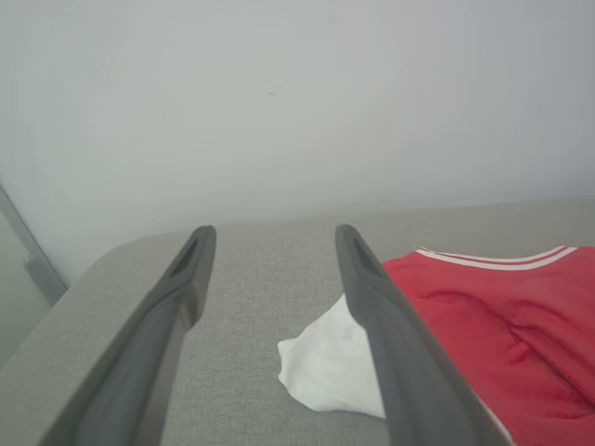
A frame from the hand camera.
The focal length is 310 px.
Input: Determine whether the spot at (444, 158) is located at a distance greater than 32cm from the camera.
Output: Yes
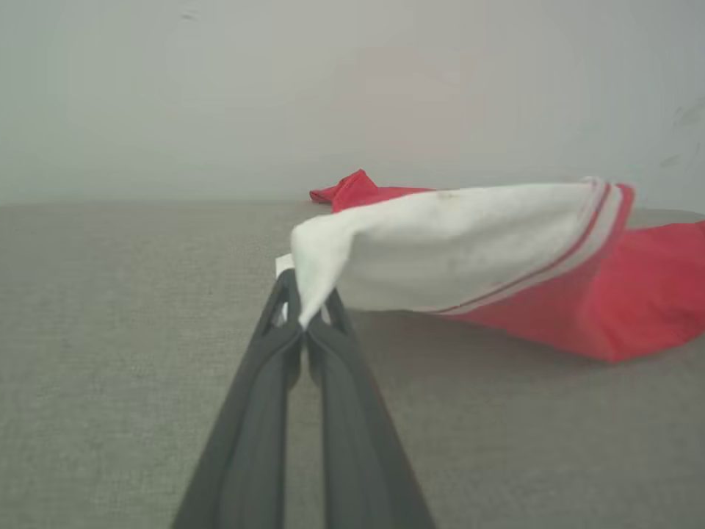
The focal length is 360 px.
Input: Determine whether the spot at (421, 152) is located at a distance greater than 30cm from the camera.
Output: Yes
